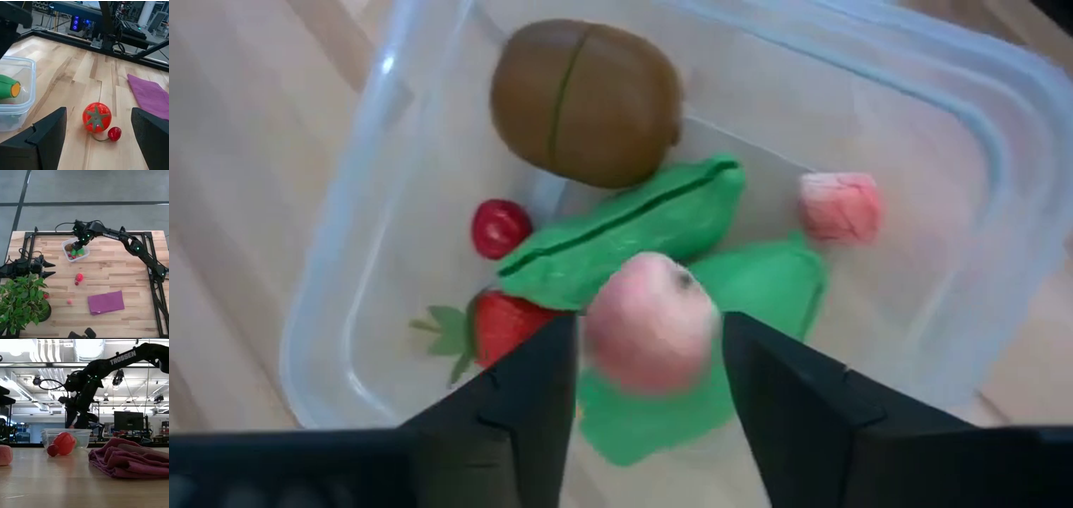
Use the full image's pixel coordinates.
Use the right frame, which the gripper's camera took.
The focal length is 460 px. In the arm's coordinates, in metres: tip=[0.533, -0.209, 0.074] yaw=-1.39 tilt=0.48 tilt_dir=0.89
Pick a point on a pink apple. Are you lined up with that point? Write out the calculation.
Pink apple: at (654, 339)
Spot straight below the gripper: (666, 332)
Error right in the picture ≈ -0.001 m
Error up in the picture ≈ -0.001 m
Picture right, in the arm's axes = (cos(yaw), sin(yaw)) = (cos(-1.39), sin(-1.39)) = (0.180, -0.984)
Picture up, in the arm's axes = (-sin(yaw), cos(yaw)) = (0.984, 0.180)
Move = error right × picture right + error up × picture up = -0.001 × (0.180, -0.984) + (-0.001) × (0.984, 0.180) = (-0.001, 0.001) m
Target = tip + move = (0.533, -0.209) + (-0.001, 0.001) = (0.532, -0.208) m
Distance to move = √((-0.001)² + 0.001²) = 0.001 m
Lined up (within 0.02 m)? 0.001 < 0.02, so yes
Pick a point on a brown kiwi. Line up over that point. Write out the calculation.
Brown kiwi: at (583, 103)
Spot straight below the gripper: (666, 332)
Error right in the picture ≈ -0.033 m
Error up in the picture ≈ 0.066 m
Picture right, in the arm's axes = (cos(yaw), sin(yaw)) = (cos(-1.39), sin(-1.39)) = (0.180, -0.984)
Picture up, in the arm's axes = (-sin(yaw), cos(yaw)) = (0.984, 0.180)
Move = error right × picture right + error up × picture up = -0.033 × (0.180, -0.984) + 0.066 × (0.984, 0.180) = (0.059, 0.044) m
Target = tip + move = (0.533, -0.209) + (0.059, 0.044) = (0.592, -0.165) m
Distance to move = √(0.059² + 0.044²) = 0.074 m
Lined up before moving (within 0.02 m)? 0.074 ≥ 0.02, so no
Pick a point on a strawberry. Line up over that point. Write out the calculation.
Strawberry: at (501, 327)
Spot straight below the gripper: (666, 332)
Error right in the picture ≈ -0.074 m
Error up in the picture ≈ -0.010 m
Picture right, in the arm's axes = (cos(yaw), sin(yaw)) = (cos(-1.39), sin(-1.39)) = (0.180, -0.984)
Picture up, in the arm's axes = (-sin(yaw), cos(yaw)) = (0.984, 0.180)
Move = error right × picture right + error up × picture up = -0.074 × (0.180, -0.984) + (-0.010) × (0.984, 0.180) = (-0.023, 0.071) m
Target = tip + move = (0.533, -0.209) + (-0.023, 0.071) = (0.510, -0.138) m
Distance to move = √((-0.023)² + 0.071²) = 0.075 m
Lined up before moving (within 0.02 m)? 0.075 ≥ 0.02, so no
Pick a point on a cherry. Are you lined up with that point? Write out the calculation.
Cherry: at (501, 225)
Spot straight below the gripper: (666, 332)
Error right in the picture ≈ -0.077 m
Error up in the picture ≈ 0.030 m
Picture right, in the arm's axes = (cos(yaw), sin(yaw)) = (cos(-1.39), sin(-1.39)) = (0.180, -0.984)
Picture up, in the arm's axes = (-sin(yaw), cos(yaw)) = (0.984, 0.180)
Move = error right × picture right + error up × picture up = -0.077 × (0.180, -0.984) + 0.030 × (0.984, 0.180) = (0.016, 0.081) m
Target = tip + move = (0.533, -0.209) + (0.016, 0.081) = (0.549, -0.128) m
Distance to move = √(0.016² + 0.081²) = 0.083 m
Lined up (within 0.02 m)? 0.083 ≥ 0.02, so no
